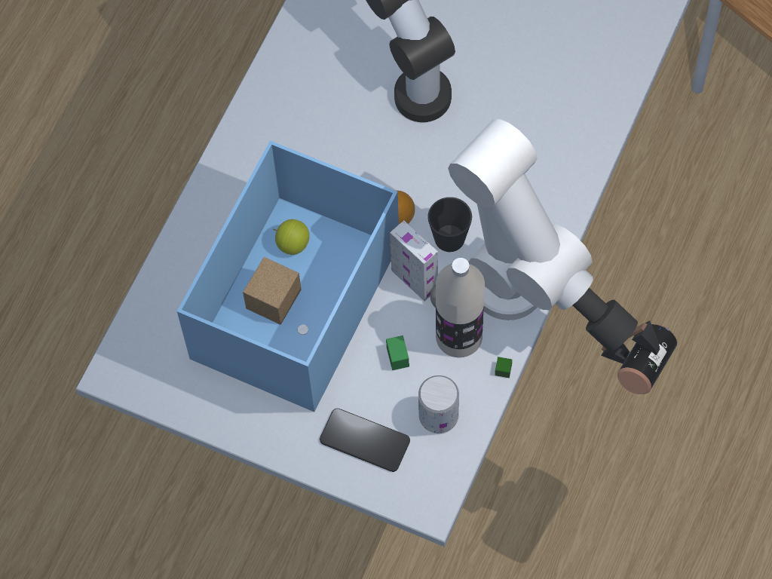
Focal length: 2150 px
Length of the straight line joining the block at (397, 353) and the box at (413, 259)? Use a full sentence.
The real-world distance between the block at (397, 353) and the box at (413, 259) is approximately 0.18 metres.
In three-dimensional space, how far apart are the phone at (365, 439) and point (332, 35)? Use a full sentence.
Taking depth into account, the phone at (365, 439) and point (332, 35) are 0.87 metres apart.
depth from camera for point (134, 267)
Use a full sentence.
The camera is separated from point (134, 267) by 4.99 metres.
I'd like the distance from the camera to the block at (397, 353). Use a full sentence.
The block at (397, 353) is at a depth of 4.00 metres.
Could you estimate how far the box at (413, 259) is from the camera? Use a full sentence.
The box at (413, 259) appears at a camera distance of 3.97 metres.
